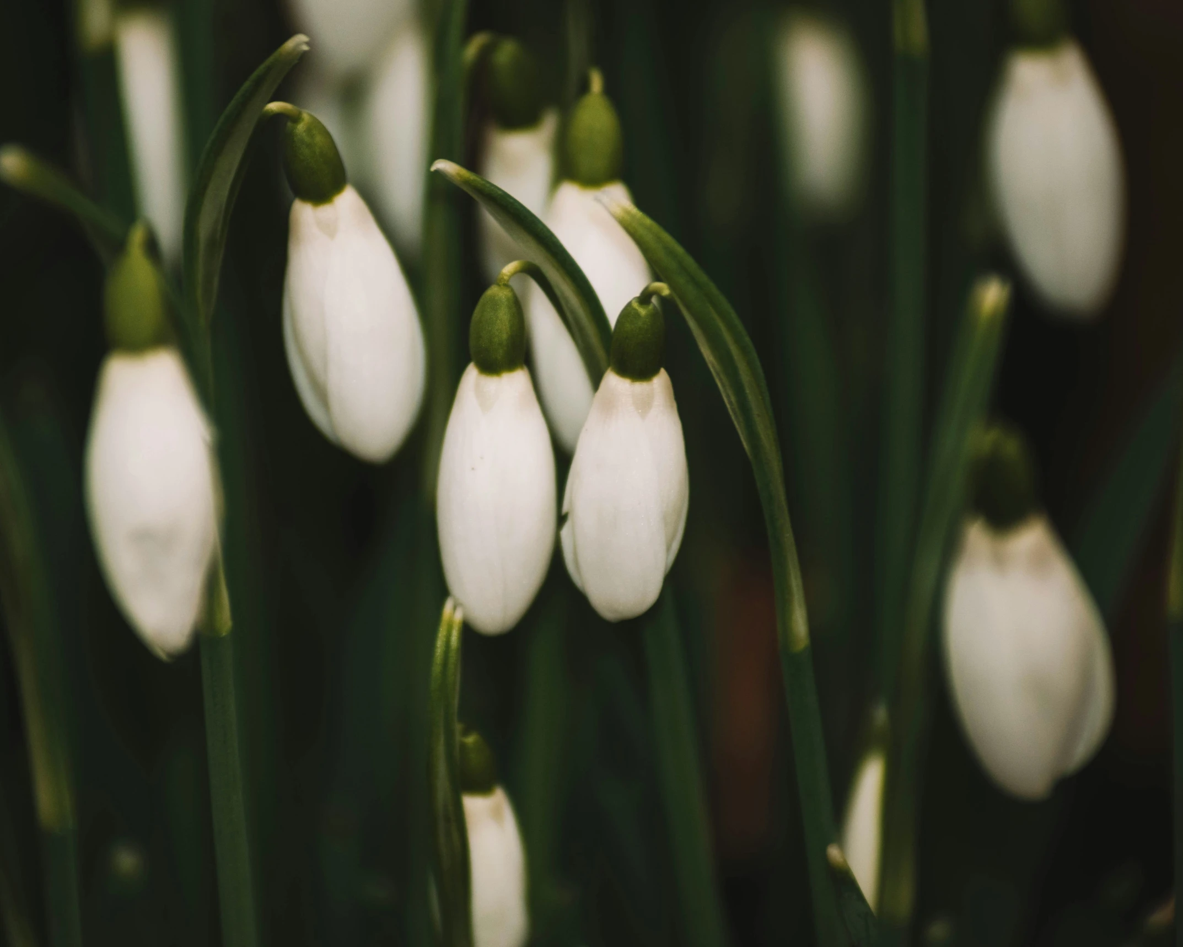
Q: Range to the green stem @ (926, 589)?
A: 12.3 centimetres
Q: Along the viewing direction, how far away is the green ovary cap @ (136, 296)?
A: 11.4 centimetres
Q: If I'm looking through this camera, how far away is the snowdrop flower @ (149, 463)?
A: 11.2 centimetres
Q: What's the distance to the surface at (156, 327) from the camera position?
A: 11.4 centimetres
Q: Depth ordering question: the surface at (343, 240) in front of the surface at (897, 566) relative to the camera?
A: Yep
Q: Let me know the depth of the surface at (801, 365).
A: 15.8 centimetres
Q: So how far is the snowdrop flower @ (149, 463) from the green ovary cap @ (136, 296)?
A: 1.0 centimetres
